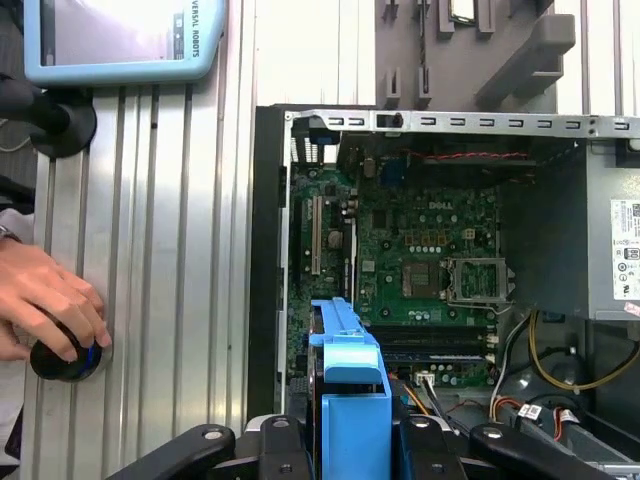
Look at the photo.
Could you estimate how far the surface at [131, 95] is from the camera in cm? No need to be exact. Return JSON. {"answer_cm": 48}
Estimate how far from the lens the surface at [581, 178] is. Use cm. No need to be exact. Return JSON. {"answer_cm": 31}
how far away is the surface at [342, 375] from the camera in this shot
Use cm. No need to be exact. Return JSON. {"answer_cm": 12}
Tell me the distance between the camera and the surface at [275, 287]. Use cm. No need to be exact. Return JSON. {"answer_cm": 29}
how far is it the surface at [501, 81] to the surface at [131, 95]
Use cm. No need to be exact. Return JSON. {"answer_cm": 42}
